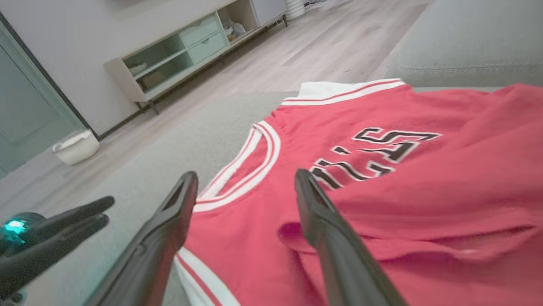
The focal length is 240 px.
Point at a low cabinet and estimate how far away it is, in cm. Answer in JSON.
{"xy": [193, 47], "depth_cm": 204.3}
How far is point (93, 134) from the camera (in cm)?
184.4
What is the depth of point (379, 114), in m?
0.256
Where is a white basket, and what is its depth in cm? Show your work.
Position in the image: (75, 147)
Opposite edges: (58, 158), (95, 137)
Size in pixels = √((95 - 58)² + (158 - 137)²) = 43 px
Real size ≈ 29.8 cm
Distance from the camera = focal length · real size / size in pixels = 240 · 29.8 / 43 = 166.3 cm
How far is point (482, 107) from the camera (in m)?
0.203
